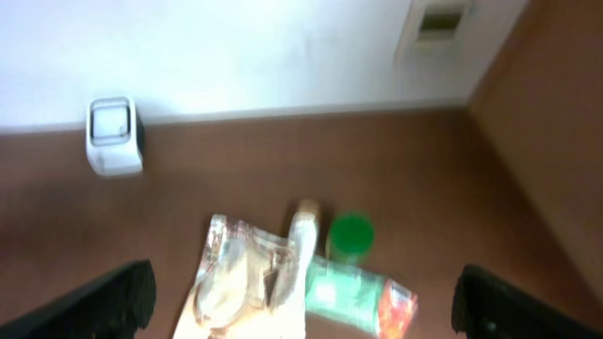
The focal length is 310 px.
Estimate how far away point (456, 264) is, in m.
0.526
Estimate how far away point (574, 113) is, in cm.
53.2
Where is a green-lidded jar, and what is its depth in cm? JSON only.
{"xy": [350, 239], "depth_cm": 45.6}
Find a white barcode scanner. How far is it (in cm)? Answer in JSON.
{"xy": [114, 125], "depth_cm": 58.8}
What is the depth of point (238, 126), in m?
0.705
